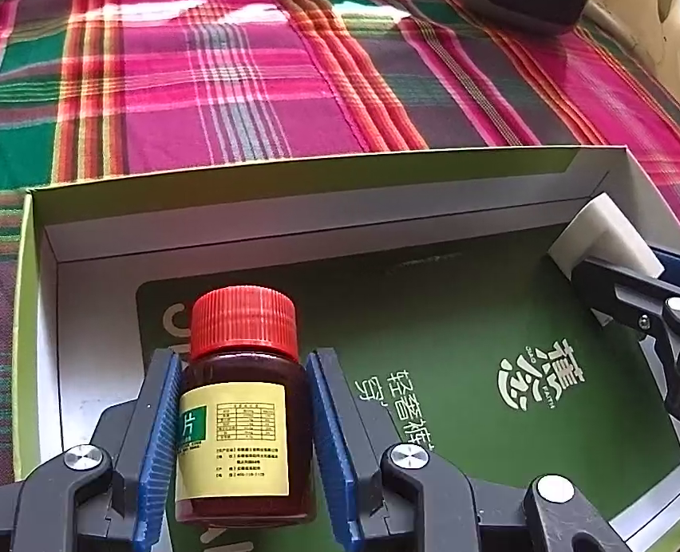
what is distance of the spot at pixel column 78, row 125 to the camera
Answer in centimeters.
17.4

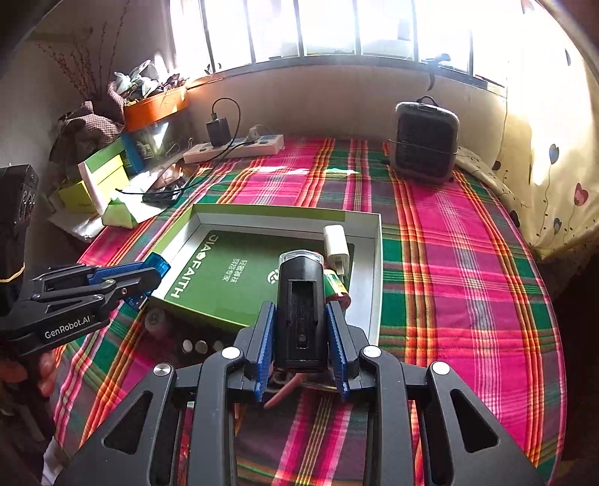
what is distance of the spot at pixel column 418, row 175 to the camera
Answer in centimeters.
33.9

